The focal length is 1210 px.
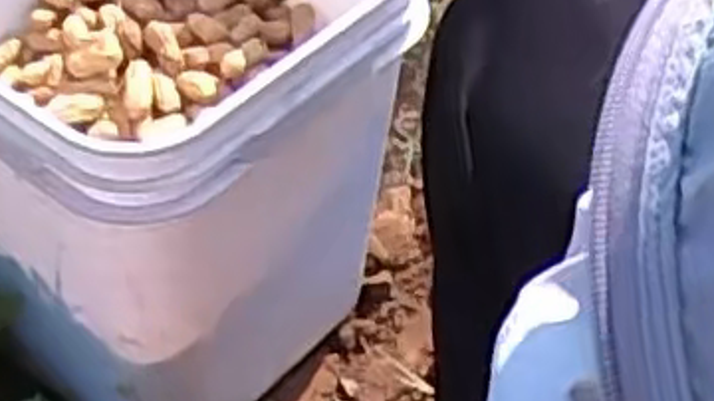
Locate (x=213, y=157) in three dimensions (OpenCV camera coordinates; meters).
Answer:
(-0.066, -0.020, 0.552)

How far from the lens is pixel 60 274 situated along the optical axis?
62.7cm

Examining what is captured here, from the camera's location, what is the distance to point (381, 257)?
83.9cm

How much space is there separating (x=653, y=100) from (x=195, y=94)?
47.3cm

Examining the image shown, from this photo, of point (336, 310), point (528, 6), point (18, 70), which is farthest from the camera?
point (336, 310)

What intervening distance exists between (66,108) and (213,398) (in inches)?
7.65

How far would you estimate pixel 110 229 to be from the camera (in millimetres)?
556

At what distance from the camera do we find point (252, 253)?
654 millimetres

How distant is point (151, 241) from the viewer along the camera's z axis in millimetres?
563

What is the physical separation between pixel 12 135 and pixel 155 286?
0.103 metres

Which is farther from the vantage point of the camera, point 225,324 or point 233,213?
point 225,324

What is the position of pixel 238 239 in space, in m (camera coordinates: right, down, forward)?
(-0.061, 0.020, 0.624)

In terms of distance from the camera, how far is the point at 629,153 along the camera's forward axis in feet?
0.844

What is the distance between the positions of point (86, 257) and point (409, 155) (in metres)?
0.341

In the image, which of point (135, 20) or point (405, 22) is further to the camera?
point (135, 20)

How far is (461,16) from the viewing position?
1.622ft

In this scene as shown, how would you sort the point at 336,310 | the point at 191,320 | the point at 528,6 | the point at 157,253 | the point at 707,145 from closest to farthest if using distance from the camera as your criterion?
the point at 707,145, the point at 528,6, the point at 157,253, the point at 191,320, the point at 336,310

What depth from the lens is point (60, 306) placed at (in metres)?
0.666

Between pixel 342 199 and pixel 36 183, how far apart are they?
0.695ft

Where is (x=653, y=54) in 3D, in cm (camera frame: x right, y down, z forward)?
(6.4, -3.2, 26.8)

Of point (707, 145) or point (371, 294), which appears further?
point (371, 294)

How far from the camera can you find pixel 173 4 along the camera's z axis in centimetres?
74.5

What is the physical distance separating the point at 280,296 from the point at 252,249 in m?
0.097
